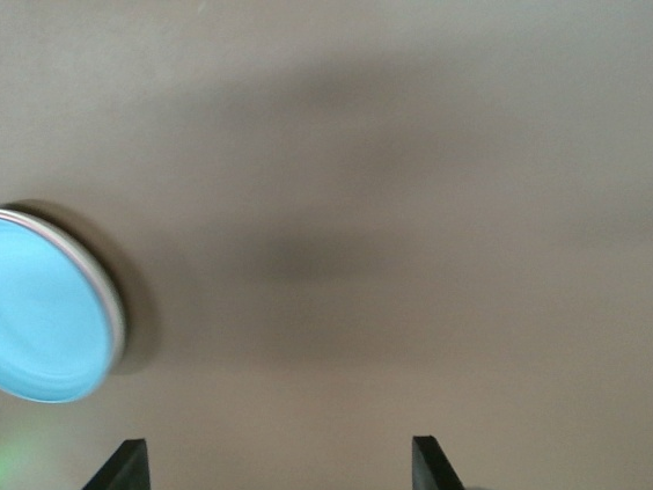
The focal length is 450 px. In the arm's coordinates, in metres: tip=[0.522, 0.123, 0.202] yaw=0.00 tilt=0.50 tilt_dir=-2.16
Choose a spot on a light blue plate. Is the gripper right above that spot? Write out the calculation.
Light blue plate: at (32, 317)
Going straight down, the gripper lands at: (374, 226)
Error right in the image ≈ -0.335 m
Error up in the image ≈ -0.125 m
Image right, in the arm's axes = (cos(yaw), sin(yaw)) = (cos(0.00), sin(0.00)) = (1.000, 0.000)
Image up, in the arm's axes = (-sin(yaw), cos(yaw)) = (0.000, 1.000)
Move = error right × image right + error up × image up = -0.335 × (1.000, 0.000) + (-0.125) × (0.000, 1.000) = (-0.335, -0.125) m
Target = tip + move = (0.522, 0.123) + (-0.335, -0.125) = (0.187, -0.002) m
Length of the move = √((-0.335)² + (-0.125)²) = 0.358 m
Lined up (within 0.02 m)? 0.358 ≥ 0.02, so no
